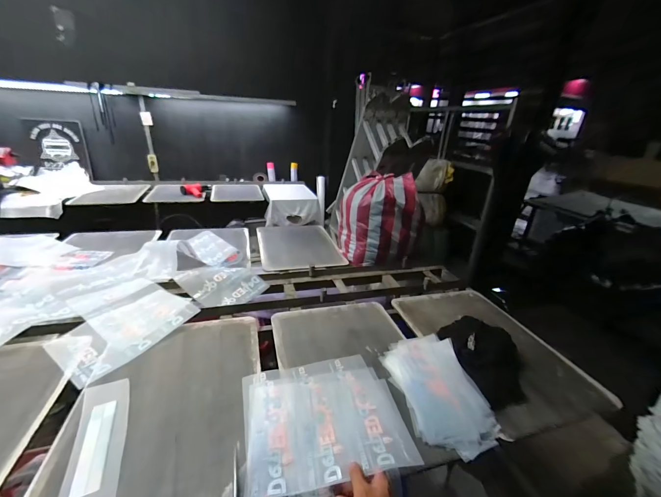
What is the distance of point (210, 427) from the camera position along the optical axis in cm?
63.3

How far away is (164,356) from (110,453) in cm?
25.7

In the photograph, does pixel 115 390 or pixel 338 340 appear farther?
pixel 338 340

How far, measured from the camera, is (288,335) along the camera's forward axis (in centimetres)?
91.5

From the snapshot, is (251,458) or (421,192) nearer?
(251,458)

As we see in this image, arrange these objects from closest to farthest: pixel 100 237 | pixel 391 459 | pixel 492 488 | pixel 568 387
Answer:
1. pixel 391 459
2. pixel 568 387
3. pixel 492 488
4. pixel 100 237

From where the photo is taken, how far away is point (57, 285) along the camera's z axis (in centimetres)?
106.3

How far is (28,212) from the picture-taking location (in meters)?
2.02

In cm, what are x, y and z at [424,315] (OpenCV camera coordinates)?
(35.0, 24.8, 106.9)

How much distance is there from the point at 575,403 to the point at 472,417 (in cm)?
40.3

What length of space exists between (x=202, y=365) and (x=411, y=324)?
67.6cm

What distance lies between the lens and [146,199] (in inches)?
93.08

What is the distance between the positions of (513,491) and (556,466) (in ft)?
0.79

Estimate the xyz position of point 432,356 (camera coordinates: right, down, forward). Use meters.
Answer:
(0.291, 0.310, 0.824)

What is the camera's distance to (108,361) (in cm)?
78.1

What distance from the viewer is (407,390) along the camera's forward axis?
2.400 feet

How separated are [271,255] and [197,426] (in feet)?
2.84

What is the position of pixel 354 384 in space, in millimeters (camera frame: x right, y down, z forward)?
(63, 358, 760)

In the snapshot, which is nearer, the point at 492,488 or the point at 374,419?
the point at 374,419

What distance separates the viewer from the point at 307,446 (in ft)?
1.97

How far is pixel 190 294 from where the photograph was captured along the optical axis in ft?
3.60

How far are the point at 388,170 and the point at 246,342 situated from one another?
1.11 m

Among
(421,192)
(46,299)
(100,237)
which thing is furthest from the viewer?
(421,192)
